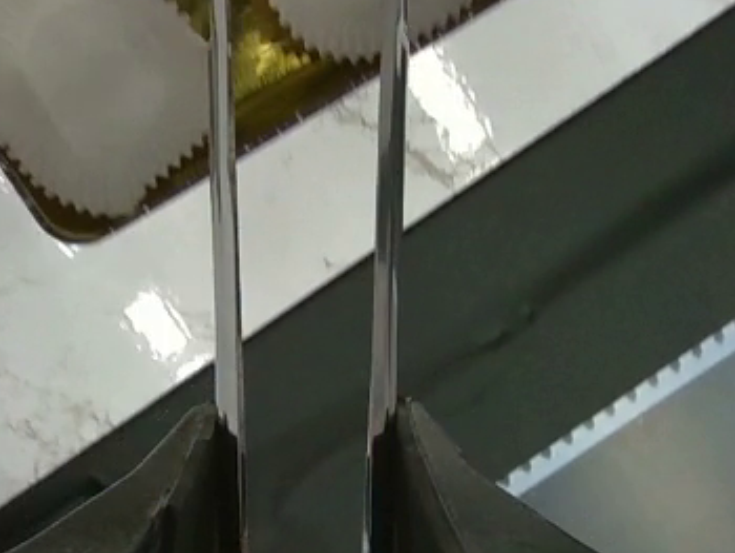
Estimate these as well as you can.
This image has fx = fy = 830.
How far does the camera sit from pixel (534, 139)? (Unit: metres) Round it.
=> 0.32 m
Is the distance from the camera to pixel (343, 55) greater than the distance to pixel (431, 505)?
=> yep
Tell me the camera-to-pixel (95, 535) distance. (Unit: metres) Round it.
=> 0.08 m
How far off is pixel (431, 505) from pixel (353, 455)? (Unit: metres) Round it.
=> 0.24 m
